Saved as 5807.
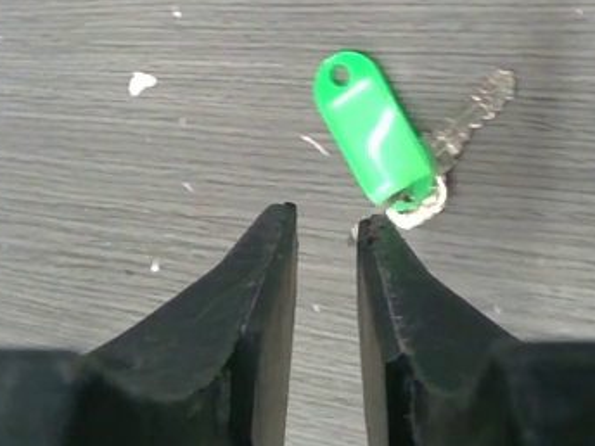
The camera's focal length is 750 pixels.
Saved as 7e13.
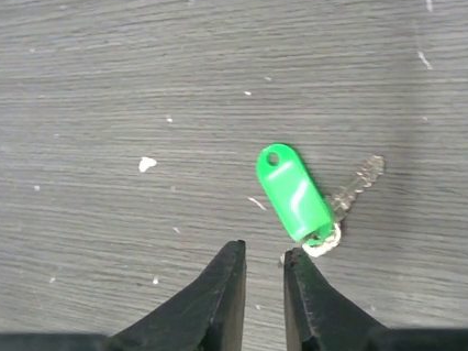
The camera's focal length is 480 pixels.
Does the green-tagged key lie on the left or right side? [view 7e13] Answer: right
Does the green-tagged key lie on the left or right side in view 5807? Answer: right
